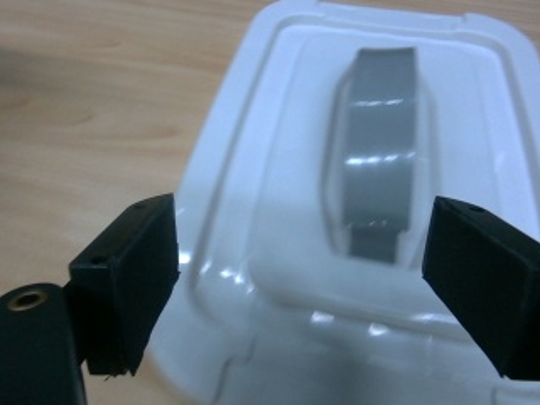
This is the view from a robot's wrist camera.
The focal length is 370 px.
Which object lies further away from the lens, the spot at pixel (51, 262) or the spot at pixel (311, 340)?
The spot at pixel (51, 262).

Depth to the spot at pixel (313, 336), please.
0.132 m.

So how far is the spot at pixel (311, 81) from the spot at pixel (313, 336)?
0.143 m.

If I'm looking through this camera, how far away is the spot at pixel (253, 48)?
0.229 m.

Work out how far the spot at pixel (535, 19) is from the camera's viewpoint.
0.246 m.

